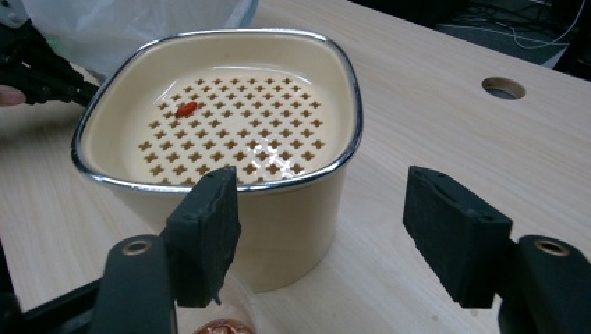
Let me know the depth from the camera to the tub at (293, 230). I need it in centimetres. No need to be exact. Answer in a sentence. The tub at (293, 230) is at a depth of 16 cm.
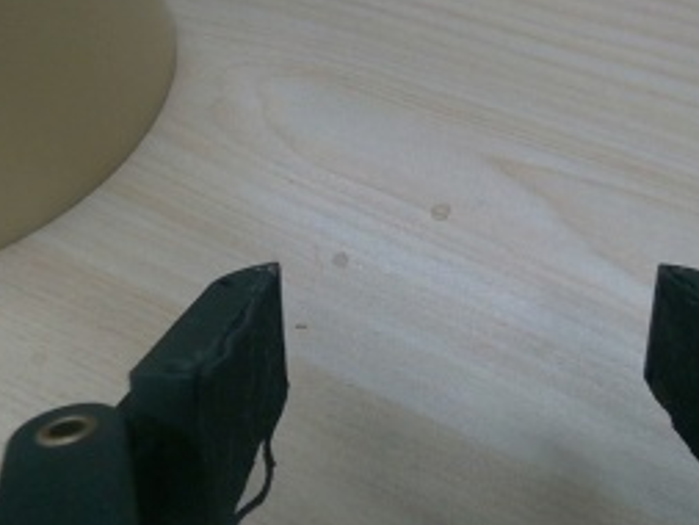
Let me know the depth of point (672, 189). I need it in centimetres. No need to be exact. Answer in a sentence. Point (672, 189) is at a depth of 15 cm.
